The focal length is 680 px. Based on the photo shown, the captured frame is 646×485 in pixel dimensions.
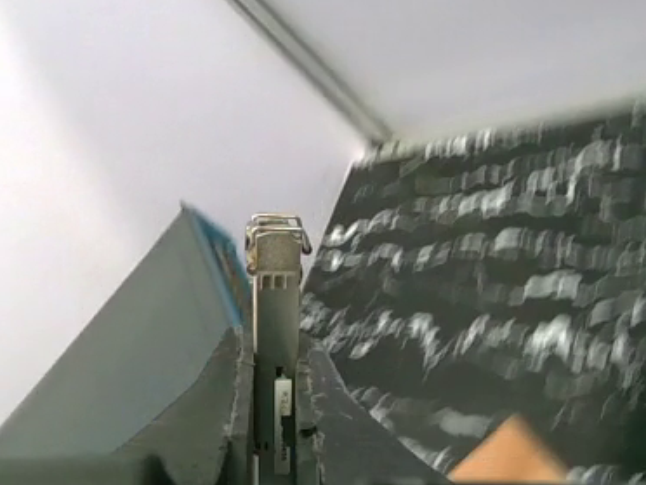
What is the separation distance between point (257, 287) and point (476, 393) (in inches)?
21.29

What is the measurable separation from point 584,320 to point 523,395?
0.083m

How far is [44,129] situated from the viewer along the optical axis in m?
0.668

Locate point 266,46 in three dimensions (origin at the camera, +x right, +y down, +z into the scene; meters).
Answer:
(-0.073, -0.250, 0.874)

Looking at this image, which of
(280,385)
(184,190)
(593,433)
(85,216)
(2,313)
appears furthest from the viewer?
(184,190)

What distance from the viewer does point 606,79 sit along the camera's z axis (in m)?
0.732

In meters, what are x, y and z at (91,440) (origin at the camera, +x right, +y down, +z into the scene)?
(-0.147, 0.125, 0.416)

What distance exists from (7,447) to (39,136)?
1.011ft

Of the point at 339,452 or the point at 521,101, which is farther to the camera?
the point at 521,101

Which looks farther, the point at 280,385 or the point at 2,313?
the point at 2,313

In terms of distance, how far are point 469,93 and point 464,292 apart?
0.942ft

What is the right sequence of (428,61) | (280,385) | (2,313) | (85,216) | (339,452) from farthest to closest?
(428,61) → (85,216) → (2,313) → (280,385) → (339,452)

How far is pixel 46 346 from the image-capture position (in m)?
0.650

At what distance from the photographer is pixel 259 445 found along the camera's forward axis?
12.3 cm

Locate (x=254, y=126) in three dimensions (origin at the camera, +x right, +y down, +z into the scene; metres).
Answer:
(-0.087, -0.145, 0.855)

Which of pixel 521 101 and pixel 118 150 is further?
pixel 521 101

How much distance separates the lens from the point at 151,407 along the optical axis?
0.382 m

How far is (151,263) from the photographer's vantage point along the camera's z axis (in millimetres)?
508

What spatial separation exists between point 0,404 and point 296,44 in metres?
0.549

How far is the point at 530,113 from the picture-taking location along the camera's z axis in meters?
0.784

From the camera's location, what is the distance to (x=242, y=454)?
0.098 meters

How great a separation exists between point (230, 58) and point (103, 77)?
6.91 inches

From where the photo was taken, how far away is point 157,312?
453 mm
